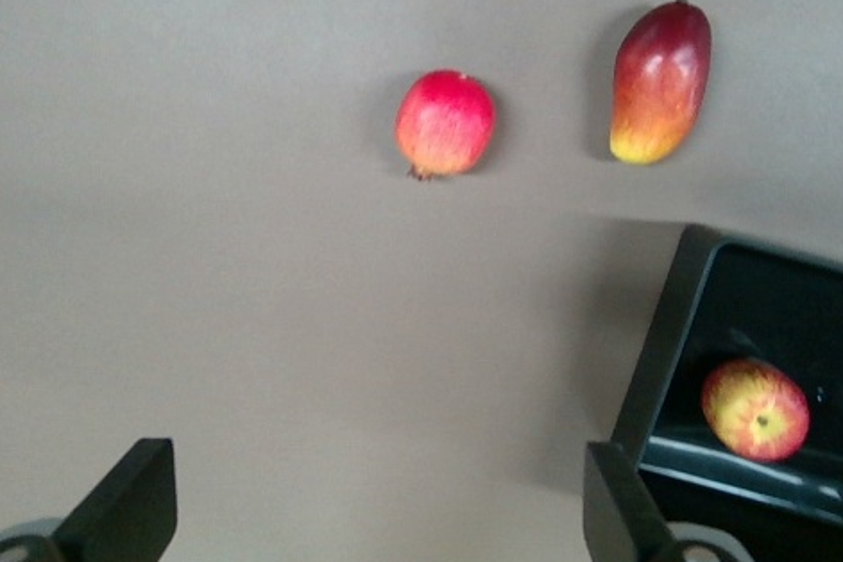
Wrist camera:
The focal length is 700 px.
Q1. Can you tell how far the apple at (757, 412) is from the camera?
A1. 52.3 centimeters

Q2. How wide does the pinkish-red round fruit at (446, 117) measure?
A2. 7.2 centimeters

Q3. In three-dimensional space, how far apart are the apple at (757, 412) and the pinkish-red round fruit at (446, 117)?
A3. 32.4 centimeters

